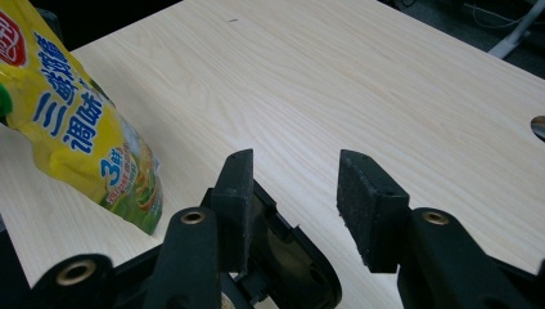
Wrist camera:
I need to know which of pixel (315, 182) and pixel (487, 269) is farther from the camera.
Pixel (315, 182) is further away.
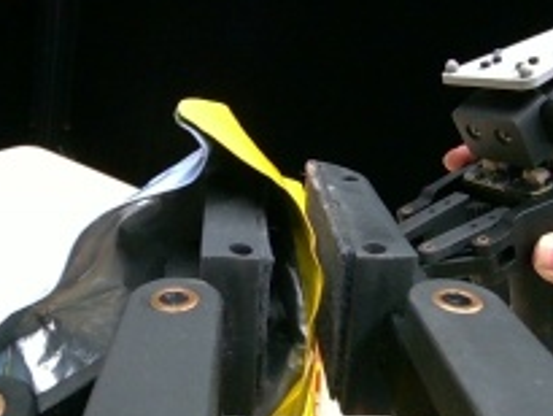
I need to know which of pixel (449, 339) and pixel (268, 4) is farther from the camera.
Pixel (268, 4) is further away.
